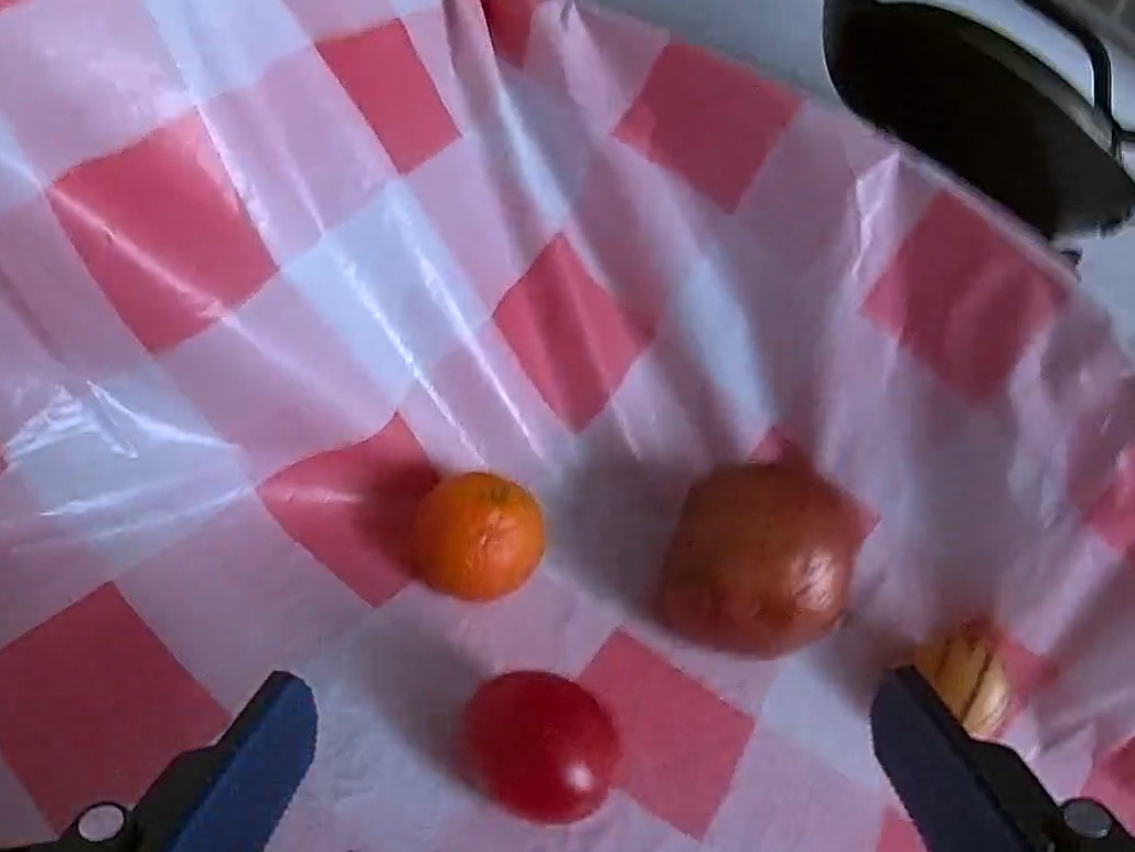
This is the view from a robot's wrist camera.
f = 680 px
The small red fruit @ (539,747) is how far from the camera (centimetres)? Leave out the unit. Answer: 14.8
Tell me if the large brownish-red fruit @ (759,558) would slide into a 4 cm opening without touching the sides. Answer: No
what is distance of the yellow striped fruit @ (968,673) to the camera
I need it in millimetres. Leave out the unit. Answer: 212
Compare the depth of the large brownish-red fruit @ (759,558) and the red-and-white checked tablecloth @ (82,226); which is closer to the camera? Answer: red-and-white checked tablecloth
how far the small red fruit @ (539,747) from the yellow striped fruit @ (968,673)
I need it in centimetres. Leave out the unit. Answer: 16.0
